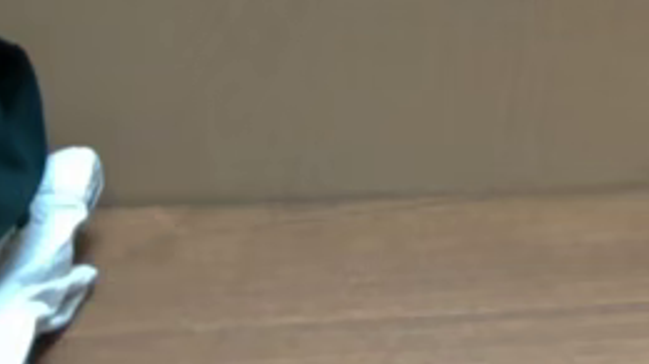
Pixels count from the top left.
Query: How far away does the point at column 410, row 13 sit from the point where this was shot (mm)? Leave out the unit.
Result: 584
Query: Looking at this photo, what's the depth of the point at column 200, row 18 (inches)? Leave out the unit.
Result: 22.6
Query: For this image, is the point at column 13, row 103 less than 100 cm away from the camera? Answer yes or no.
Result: Yes
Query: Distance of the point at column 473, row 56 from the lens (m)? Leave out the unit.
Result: 0.606
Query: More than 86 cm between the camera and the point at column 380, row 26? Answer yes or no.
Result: No
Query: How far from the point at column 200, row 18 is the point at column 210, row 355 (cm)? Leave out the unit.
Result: 23.6
